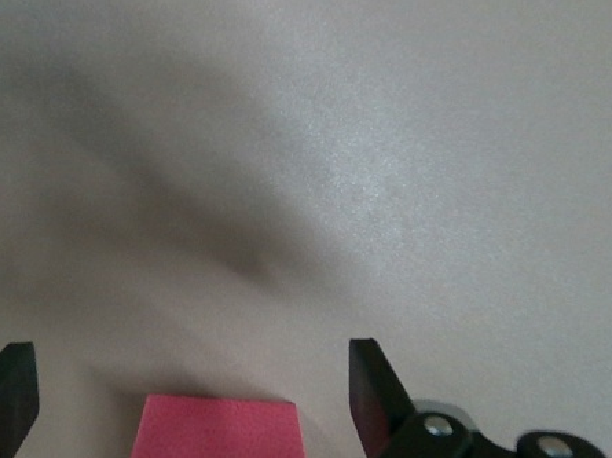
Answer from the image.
From where this photo was taken, how far away is the pink block seen at 190,439 in inches? No need to be exact.
7
